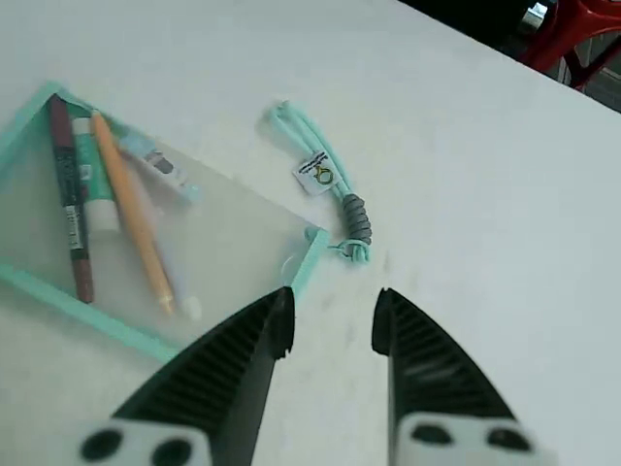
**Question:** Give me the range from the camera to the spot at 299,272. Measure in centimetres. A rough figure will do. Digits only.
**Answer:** 31

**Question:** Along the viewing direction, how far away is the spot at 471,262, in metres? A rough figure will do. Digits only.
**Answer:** 0.34

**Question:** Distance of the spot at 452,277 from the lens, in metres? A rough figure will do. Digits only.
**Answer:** 0.33

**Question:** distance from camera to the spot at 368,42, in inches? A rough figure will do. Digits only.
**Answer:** 15

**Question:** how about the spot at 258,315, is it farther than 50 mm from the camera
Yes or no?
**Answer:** Yes.

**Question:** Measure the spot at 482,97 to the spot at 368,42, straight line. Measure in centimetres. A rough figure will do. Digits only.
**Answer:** 11

